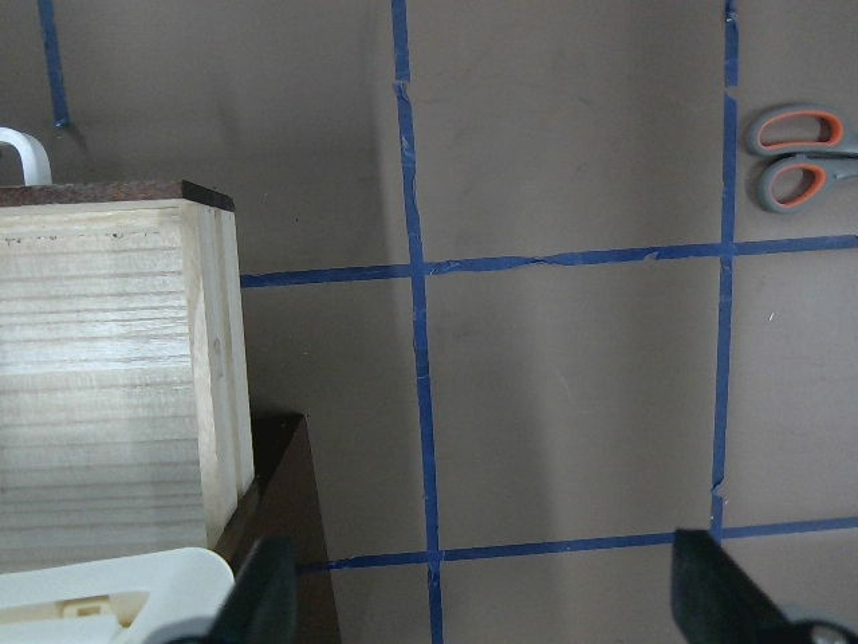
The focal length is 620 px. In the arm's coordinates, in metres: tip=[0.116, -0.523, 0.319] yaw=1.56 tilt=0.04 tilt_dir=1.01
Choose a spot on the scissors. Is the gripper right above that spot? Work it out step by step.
Scissors: pixel (818, 161)
Going straight down, the gripper lands at: (433, 341)
Offset right in the picture ~ 0.288 m
Offset up in the picture ~ 0.129 m
Picture right, in the arm's axes = (cos(yaw), sin(yaw)) = (cos(1.56), sin(1.56)) = (0.011, 1.000)
Picture up, in the arm's axes = (-sin(yaw), cos(yaw)) = (-1.000, 0.011)
Move = offset right * picture right + offset up * picture up = 0.288 * (0.011, 1.000) + 0.129 * (-1.000, 0.011) = (-0.126, 0.289) m
Target = tip + move = (0.116, -0.523) + (-0.126, 0.289) = (-0.010, -0.234) m
Length of the move = sqrt((-0.126)**2 + 0.289**2) = 0.315 m
Lined up (within 0.02 m)? 0.315 >= 0.02, so no
